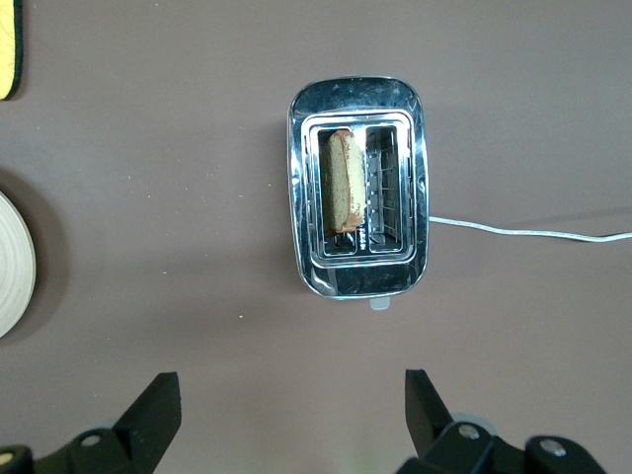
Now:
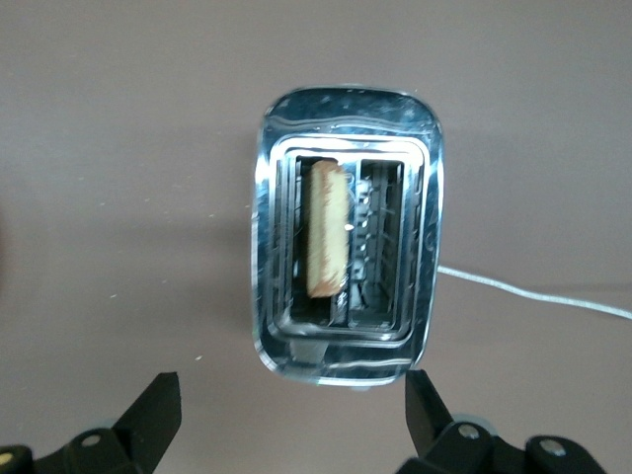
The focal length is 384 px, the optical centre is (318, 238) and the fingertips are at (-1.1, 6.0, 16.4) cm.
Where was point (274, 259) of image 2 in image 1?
[309, 208]
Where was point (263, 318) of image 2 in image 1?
[305, 254]
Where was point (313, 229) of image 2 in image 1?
[337, 181]
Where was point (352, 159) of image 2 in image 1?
[359, 128]
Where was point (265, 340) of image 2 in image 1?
[308, 271]
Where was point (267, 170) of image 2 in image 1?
[298, 143]
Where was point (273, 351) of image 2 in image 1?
[315, 277]
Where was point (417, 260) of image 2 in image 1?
[413, 197]
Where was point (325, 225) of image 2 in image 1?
[348, 173]
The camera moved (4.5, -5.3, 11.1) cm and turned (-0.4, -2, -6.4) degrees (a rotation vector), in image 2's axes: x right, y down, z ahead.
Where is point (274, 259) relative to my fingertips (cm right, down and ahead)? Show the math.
Match in image 1: (309, 208)
Lens distortion: small
With the camera's turn undone = (309, 208) rotated by (0.4, 2, 6.4) degrees = (326, 205)
Shift in y = 205 - 259 = -54 px
Pixels from centre = 205 - 238 = -33 px
Depth = (focal length * move down - pixels from centre * move ahead) / shift = (384 * (-5.3) - (-33) * 11.1) / (-54) = (-2035.2 - (-366.3)) / (-54) = -1668.9 / (-54) = 30.9 cm
Right of the camera = (x - centre x) * depth / focal length = (274 - 318) * 30.9 / 384 = -3.5 cm
Down from the camera = (y - centre y) * depth / focal length = (259 - 238) * 30.9 / 384 = 1.7 cm
From the fingertips = (right, down, depth) - fingertips = (-3.5, 1.7, 30.9) - (-1.1, 6.0, 16.4) = (-2.4, -4.3, 14.5) cm
Between the fingers? no
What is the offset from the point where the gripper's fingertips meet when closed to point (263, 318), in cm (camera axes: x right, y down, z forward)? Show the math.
Match in image 1: (305, 254)
Lens distortion: small
With the camera's turn undone = (305, 254) rotated by (0.4, 2, 6.4) degrees = (317, 251)
Shift in y = 251 - 318 = -67 px
Pixels from centre = 251 - 238 = 13 px
Depth = (focal length * move down - pixels from centre * move ahead) / shift = (384 * (-5.3) - 13 * 11.1) / (-67) = (-2035.2 - 144.3) / (-67) = -2179.5 / (-67) = 32.5 cm
Right of the camera = (x - centre x) * depth / focal length = (263 - 318) * 32.5 / 384 = -4.7 cm
Down from the camera = (y - centre y) * depth / focal length = (318 - 238) * 32.5 / 384 = 6.8 cm
From the fingertips = (right, down, depth) - fingertips = (-4.7, 6.8, 32.5) - (-1.1, 6.0, 16.4) = (-3.6, 0.8, 16.1) cm
Between the fingers? no
